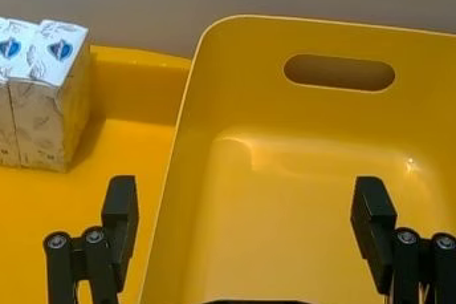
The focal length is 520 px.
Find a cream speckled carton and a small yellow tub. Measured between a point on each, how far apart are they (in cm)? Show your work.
Cream speckled carton: pixel (51, 94), depth ≈ 33.6 cm
Small yellow tub: pixel (298, 108), depth ≈ 41.0 cm
Gap across the image ≈ 17.2 cm
Depth gap = 41.0 − 33.6 = 7.4 cm
Straight-line distance = √(gap across the image² + depth gap²) = √(17.2² + 7.4²) = 18.7 cm
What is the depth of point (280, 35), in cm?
36.8
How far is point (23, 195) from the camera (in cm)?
38.7
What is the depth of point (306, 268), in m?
0.359
